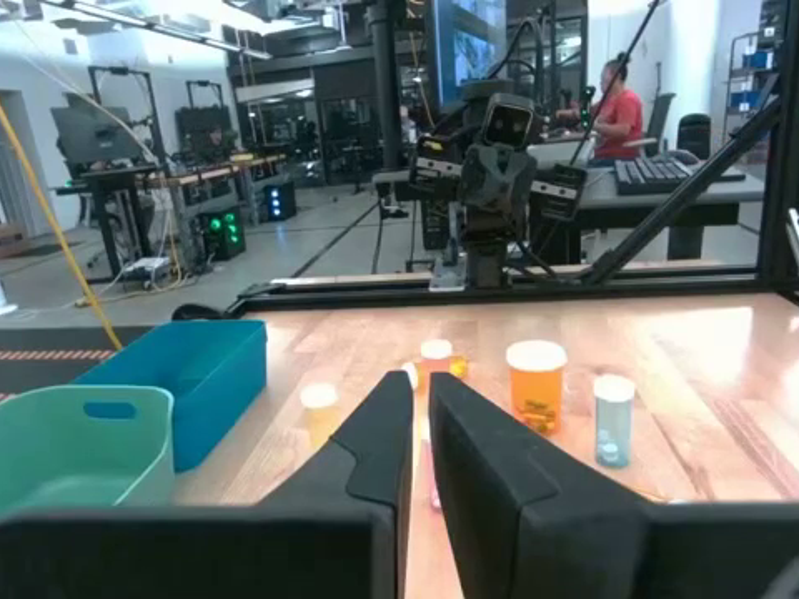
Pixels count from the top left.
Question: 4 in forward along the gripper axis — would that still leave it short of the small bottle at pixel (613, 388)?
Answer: Yes

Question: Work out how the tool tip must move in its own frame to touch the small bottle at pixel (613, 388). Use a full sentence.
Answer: The hand-frame displacement from the fingertips to the small bottle at pixel (613, 388) is 15.6 cm to the right, 12.6 cm down and 23.3 cm forward.

